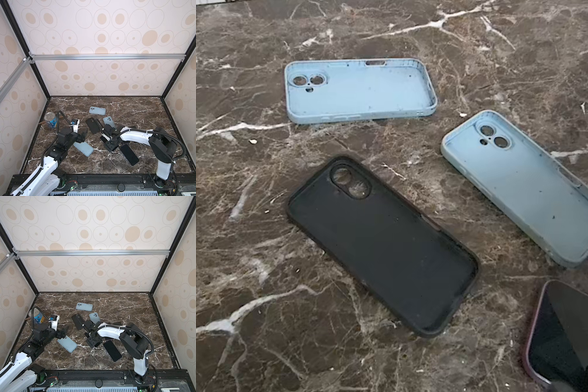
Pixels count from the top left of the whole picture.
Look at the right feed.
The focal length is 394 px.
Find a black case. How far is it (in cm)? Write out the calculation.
Location: (381, 243)
Edge pixels: (312, 175), (458, 307)
Apparent size = √((458 − 312)² + (307 − 175)²) = 197 px
Real size ≈ 15.2 cm
Distance = focal length × real size / apparent size = 394 × 15.2 / 197 = 30.4 cm
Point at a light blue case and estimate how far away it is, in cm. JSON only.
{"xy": [531, 185], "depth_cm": 34.9}
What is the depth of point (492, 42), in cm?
47.7
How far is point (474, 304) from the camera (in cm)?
28.5
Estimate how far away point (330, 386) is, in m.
0.247
